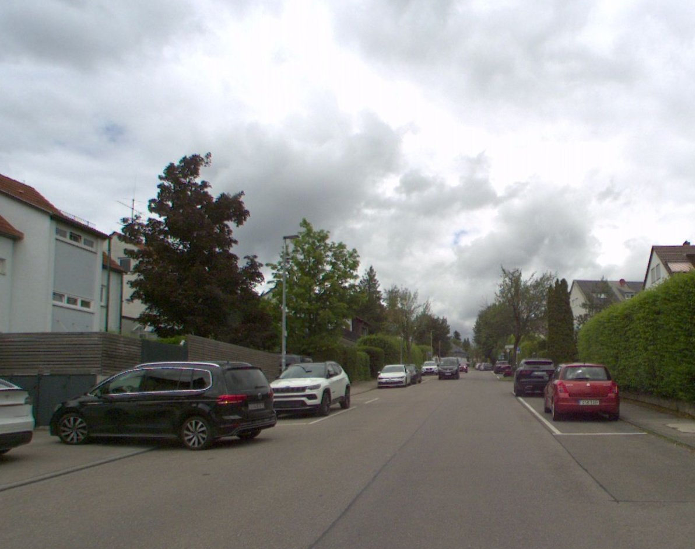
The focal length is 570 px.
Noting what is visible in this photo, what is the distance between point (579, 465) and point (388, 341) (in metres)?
51.1

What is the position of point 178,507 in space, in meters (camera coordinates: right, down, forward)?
(-1.82, 2.57, 6.60)

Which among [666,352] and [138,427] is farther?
[666,352]

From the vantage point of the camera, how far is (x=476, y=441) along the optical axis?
401 inches

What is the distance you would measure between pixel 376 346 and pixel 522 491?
43.7 meters

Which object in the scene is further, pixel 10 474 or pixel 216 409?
pixel 216 409

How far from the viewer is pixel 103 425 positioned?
39.9 ft

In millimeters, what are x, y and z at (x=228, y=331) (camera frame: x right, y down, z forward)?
(-6096, 3213, 33002)

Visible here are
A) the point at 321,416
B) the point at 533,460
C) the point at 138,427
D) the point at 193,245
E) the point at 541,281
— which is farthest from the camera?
the point at 541,281

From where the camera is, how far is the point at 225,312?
35143 mm

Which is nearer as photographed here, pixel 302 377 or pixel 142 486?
pixel 142 486

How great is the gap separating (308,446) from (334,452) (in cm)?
119

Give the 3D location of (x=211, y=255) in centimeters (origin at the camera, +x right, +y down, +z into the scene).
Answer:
(-685, -80, 3340)

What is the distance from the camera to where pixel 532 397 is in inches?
864

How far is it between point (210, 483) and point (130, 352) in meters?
10.0

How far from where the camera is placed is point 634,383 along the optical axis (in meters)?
16.5

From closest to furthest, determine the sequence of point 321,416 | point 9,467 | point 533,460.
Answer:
1. point 533,460
2. point 9,467
3. point 321,416

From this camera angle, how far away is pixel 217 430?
11.2m

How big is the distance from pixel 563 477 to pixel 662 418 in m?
7.50

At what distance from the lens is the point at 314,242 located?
39700mm

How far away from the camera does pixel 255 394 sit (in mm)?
11471

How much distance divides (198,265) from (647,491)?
1187 inches

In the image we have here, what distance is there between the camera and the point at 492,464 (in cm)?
781
